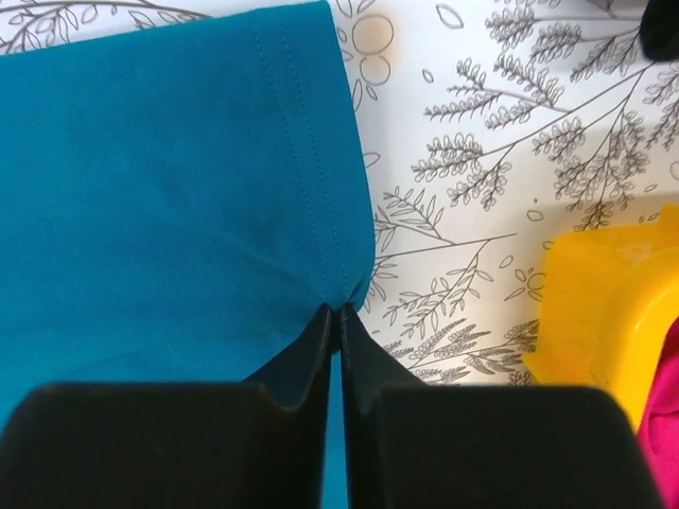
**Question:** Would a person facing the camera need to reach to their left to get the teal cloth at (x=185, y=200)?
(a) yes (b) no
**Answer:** b

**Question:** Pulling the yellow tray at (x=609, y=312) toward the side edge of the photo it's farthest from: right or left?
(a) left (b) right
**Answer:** a

